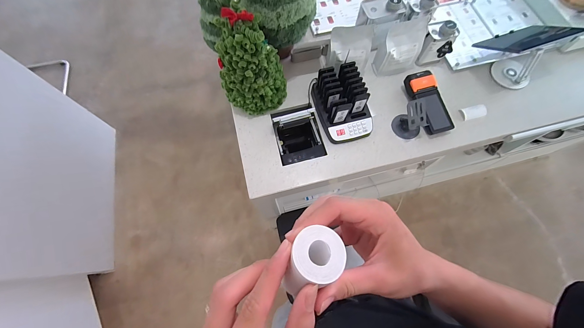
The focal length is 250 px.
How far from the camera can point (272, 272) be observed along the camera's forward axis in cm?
19.2

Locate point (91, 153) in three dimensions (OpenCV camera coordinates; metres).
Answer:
(-1.117, -0.060, 1.374)

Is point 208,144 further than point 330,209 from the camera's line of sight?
Yes

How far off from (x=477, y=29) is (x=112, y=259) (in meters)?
2.00

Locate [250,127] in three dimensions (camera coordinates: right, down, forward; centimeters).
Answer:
(-13.0, -11.4, 77.7)

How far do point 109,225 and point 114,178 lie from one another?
0.28m

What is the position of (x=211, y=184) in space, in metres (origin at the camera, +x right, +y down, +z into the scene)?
(-0.484, 0.122, 1.484)

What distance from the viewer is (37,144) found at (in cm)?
112.6

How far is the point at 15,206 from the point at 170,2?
1.75 m

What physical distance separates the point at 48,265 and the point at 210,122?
3.447ft

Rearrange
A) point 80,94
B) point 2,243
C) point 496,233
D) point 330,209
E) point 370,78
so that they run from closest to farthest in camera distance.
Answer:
1. point 330,209
2. point 370,78
3. point 2,243
4. point 496,233
5. point 80,94

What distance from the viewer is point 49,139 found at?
118.1cm

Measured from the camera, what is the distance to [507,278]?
1.20 meters

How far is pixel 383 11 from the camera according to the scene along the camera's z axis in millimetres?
787

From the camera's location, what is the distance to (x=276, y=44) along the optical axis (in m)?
0.71

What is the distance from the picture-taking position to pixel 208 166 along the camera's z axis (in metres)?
1.53

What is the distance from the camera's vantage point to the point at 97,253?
1320mm

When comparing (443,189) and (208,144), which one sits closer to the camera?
(443,189)

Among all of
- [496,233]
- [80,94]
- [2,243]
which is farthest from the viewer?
[80,94]

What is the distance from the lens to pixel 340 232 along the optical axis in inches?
11.02

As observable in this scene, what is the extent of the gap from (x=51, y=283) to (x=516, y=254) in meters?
2.18

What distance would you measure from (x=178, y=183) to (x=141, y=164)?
26.2cm

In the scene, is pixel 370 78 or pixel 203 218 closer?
pixel 370 78
